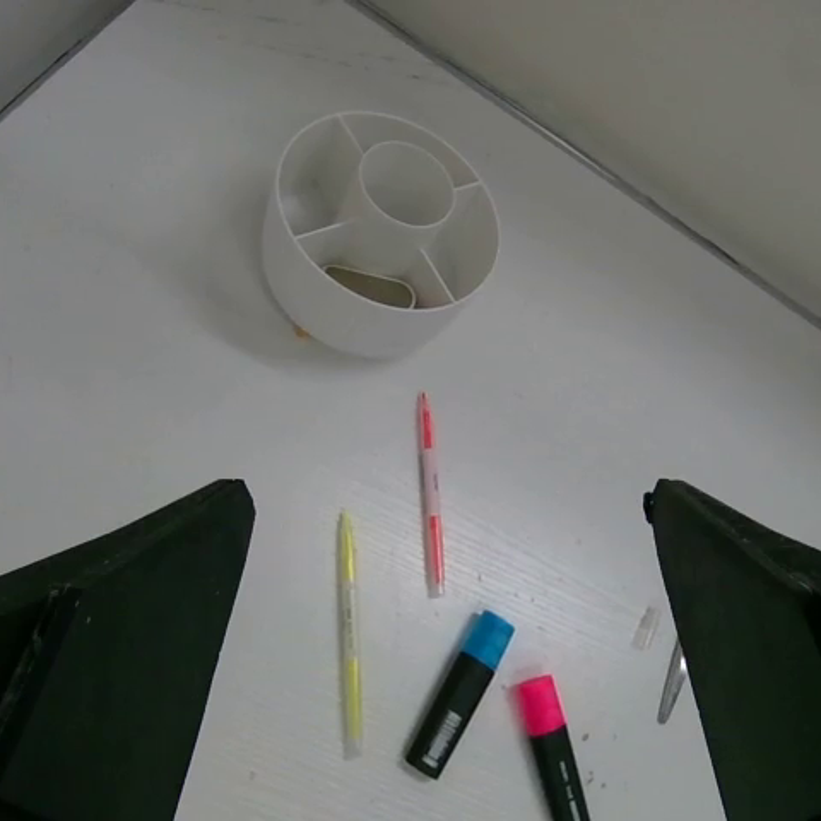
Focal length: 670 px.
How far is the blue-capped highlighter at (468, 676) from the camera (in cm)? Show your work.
Real span ≈ 10.4 cm
Edge pixels: (419, 769), (501, 617)
Span in the image = √((501 − 419)² + (769 − 617)²) = 173 px
Distance from the camera = focal length × real span ÷ span in the image = 670 × 10.4 ÷ 173 = 40.3 cm
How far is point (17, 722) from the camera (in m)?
0.075
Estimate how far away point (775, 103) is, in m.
0.572
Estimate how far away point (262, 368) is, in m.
0.450
